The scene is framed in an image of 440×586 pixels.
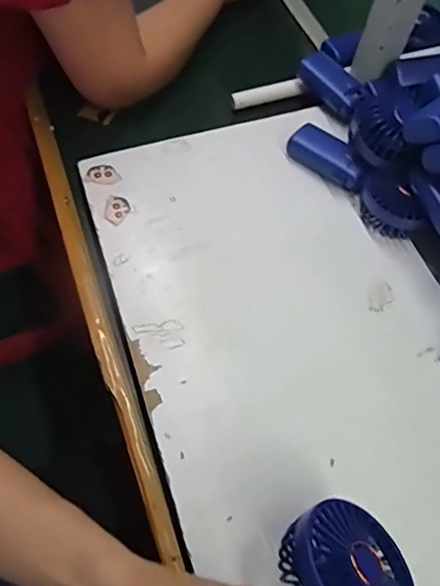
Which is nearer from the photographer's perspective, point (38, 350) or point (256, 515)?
point (256, 515)

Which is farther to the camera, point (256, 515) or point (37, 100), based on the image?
point (37, 100)

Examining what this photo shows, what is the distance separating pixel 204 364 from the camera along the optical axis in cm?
49.1

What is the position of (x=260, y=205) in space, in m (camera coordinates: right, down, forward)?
(0.043, -0.097, 0.585)

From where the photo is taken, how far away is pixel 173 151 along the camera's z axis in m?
0.616

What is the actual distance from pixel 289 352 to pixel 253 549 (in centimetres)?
17.7

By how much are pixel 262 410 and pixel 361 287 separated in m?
0.172

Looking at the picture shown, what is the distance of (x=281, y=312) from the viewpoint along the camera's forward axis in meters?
0.526

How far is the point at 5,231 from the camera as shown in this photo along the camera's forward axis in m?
0.806

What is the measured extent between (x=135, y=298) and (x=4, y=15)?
0.354 meters

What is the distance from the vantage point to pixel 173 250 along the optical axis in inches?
21.58

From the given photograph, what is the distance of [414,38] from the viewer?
0.755 meters

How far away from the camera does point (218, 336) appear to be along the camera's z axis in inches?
19.88

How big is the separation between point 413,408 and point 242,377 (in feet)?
0.529

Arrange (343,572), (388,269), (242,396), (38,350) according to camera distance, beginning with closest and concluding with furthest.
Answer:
(343,572)
(242,396)
(388,269)
(38,350)

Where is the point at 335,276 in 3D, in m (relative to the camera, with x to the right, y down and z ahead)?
(0.118, -0.017, 0.552)

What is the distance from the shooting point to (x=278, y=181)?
605 mm

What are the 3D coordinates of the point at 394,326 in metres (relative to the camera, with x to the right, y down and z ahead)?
(0.170, 0.034, 0.531)

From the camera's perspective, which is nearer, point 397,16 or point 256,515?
point 256,515

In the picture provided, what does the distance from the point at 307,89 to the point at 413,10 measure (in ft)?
0.491

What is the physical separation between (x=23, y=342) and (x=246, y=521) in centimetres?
93.4

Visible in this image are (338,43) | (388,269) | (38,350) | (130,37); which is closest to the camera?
(388,269)

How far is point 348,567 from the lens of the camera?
33.1cm
